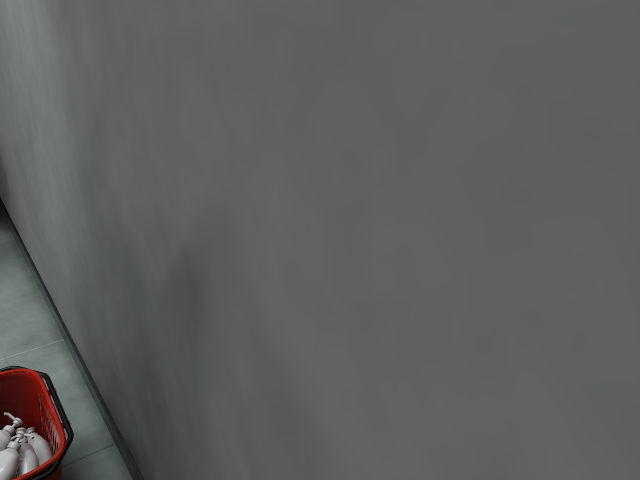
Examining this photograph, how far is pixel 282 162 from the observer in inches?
22.54

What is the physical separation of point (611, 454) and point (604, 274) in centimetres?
11.9

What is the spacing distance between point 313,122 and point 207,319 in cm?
45.9

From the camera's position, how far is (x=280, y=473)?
0.778 m

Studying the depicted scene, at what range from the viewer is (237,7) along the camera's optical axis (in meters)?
0.570

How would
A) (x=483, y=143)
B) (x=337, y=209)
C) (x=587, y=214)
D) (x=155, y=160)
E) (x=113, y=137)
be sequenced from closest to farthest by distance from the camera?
(x=587, y=214) → (x=483, y=143) → (x=337, y=209) → (x=155, y=160) → (x=113, y=137)

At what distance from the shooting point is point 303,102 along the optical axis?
0.517 metres

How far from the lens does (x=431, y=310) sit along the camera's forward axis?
1.457 feet

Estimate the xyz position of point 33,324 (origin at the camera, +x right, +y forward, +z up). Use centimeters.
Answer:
(-120.1, 228.0, -35.4)

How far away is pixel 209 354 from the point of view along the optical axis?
2.942 ft

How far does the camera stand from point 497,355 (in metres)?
0.399

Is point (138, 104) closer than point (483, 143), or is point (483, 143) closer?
point (483, 143)

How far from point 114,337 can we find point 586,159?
139.2 cm

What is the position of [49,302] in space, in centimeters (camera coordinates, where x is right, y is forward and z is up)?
(-114.5, 230.2, -26.4)

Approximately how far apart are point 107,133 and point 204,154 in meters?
0.436

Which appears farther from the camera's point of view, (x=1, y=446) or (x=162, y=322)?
(x=1, y=446)

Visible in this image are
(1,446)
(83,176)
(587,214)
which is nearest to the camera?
(587,214)

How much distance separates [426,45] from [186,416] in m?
0.931

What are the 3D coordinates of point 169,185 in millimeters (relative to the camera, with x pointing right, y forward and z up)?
(-237, 857, 86)

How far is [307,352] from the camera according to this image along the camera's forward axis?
628 mm

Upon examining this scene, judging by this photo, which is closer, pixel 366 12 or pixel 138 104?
pixel 366 12

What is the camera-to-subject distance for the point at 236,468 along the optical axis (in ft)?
3.038

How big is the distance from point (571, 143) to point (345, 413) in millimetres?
389
